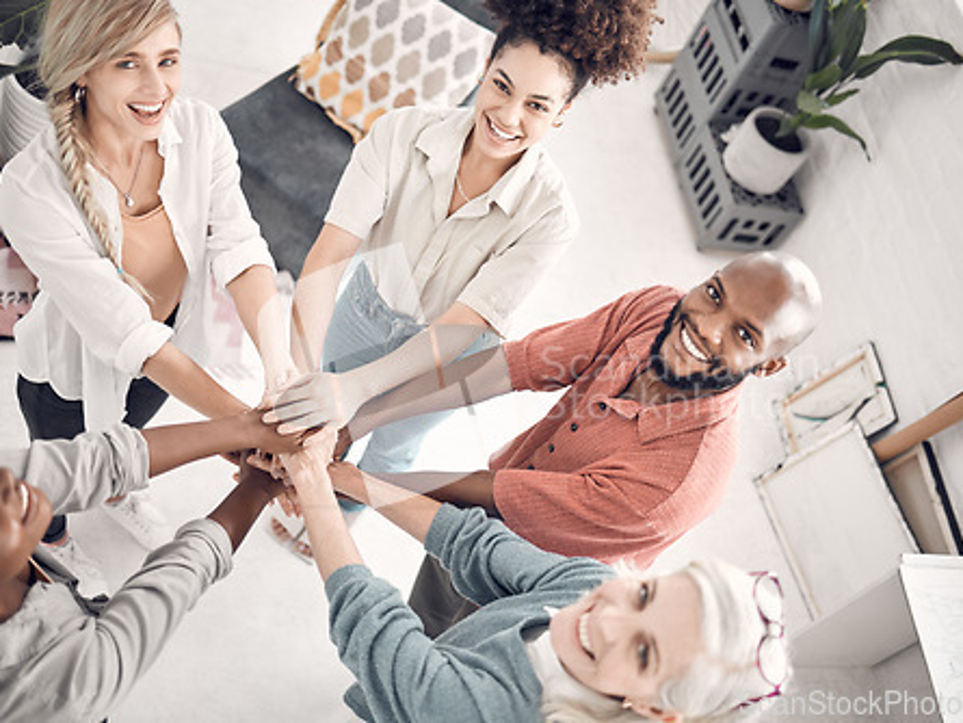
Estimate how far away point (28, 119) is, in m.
2.33
